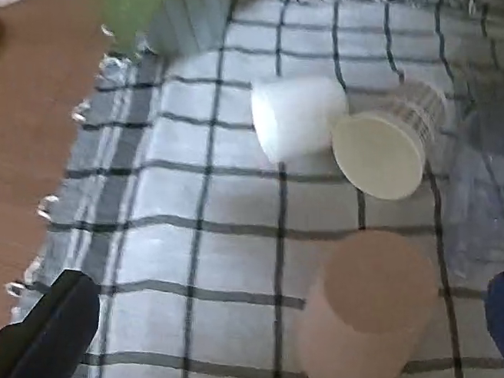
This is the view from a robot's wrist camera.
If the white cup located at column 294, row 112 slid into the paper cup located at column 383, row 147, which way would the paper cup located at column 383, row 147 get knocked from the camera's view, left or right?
Right

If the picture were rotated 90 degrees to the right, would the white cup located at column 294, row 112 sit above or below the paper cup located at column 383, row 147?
Above

